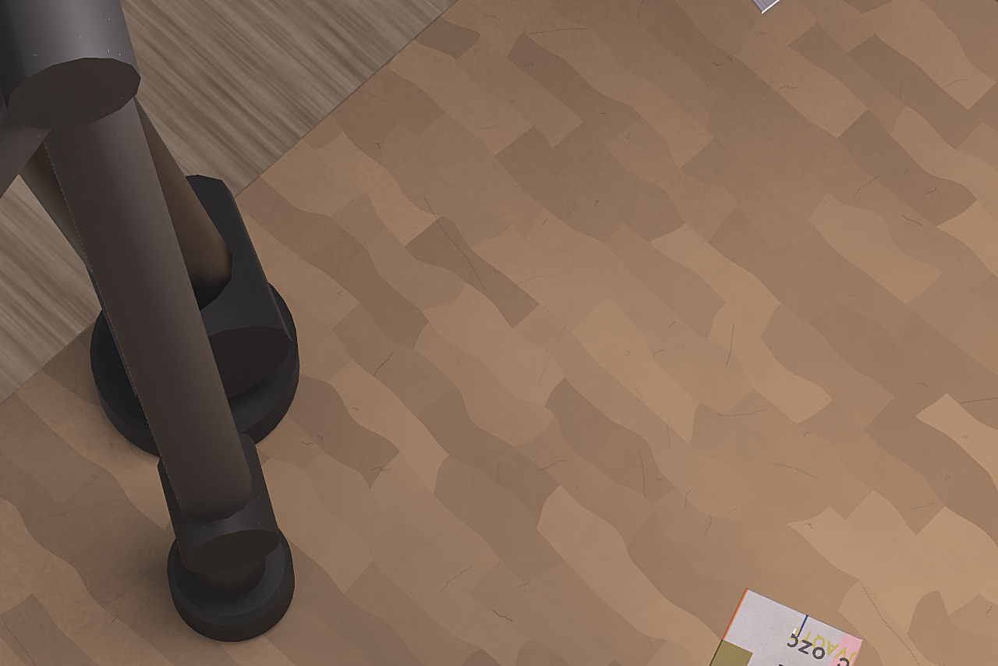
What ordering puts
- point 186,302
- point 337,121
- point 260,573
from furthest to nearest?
point 337,121
point 260,573
point 186,302

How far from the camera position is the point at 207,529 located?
178.2 centimetres

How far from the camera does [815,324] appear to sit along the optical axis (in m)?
1.997

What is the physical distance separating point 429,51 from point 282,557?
0.345 m

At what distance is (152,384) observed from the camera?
161.7 cm

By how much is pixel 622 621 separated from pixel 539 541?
0.066 m

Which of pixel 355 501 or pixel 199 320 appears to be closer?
pixel 199 320

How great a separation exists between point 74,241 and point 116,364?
8.30 inches

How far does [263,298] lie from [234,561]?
0.145 metres

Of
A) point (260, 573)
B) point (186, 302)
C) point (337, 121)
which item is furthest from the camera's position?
point (337, 121)

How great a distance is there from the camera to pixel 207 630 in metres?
1.899

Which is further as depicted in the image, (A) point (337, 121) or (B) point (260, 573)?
(A) point (337, 121)

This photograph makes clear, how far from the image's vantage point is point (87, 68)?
4.321 feet

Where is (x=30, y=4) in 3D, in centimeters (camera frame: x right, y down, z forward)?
(-17.8, -12.5, 131.9)

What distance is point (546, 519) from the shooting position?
6.384 ft

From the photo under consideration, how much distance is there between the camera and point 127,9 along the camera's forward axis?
2.851 metres

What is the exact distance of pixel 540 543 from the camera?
76.37 inches

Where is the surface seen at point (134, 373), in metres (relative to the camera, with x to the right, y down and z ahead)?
(-0.169, 0.019, 1.617)

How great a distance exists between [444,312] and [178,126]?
854 millimetres

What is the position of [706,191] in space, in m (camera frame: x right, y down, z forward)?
(0.121, -0.083, 2.032)

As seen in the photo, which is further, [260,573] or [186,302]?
[260,573]

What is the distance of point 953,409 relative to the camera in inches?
77.79

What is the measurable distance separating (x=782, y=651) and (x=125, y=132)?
40.8cm
